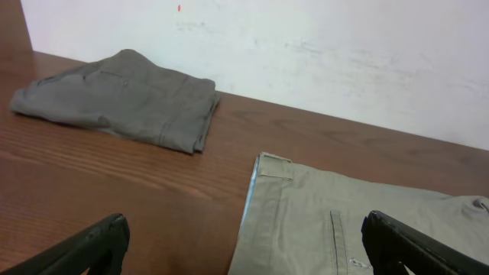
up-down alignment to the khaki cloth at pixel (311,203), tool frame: down: 0.156 m
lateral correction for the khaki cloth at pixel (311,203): right
